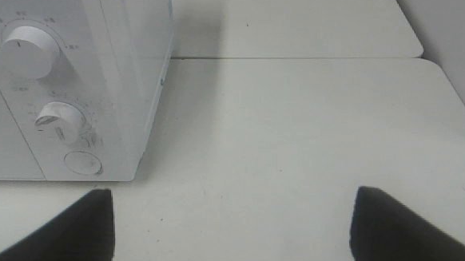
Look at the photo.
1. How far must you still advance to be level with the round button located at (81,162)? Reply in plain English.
25.6 cm ahead.
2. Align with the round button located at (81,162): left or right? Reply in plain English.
Left, I think.
